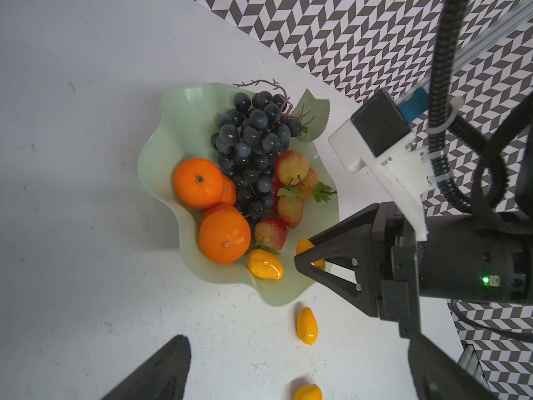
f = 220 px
Estimate how far the strawberry located at [271, 231] sits to the left or right of the gripper tips. Give it in inches. Left 0.7 inches.
Estimate how far the fruit bowl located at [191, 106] sits to the left or right of the gripper tips. Give it in inches. Left 3.6 inches.
Along the gripper's pointing direction, how far is the fingertip plane from the fruit bowl? Give it in inches. 6.7 inches.
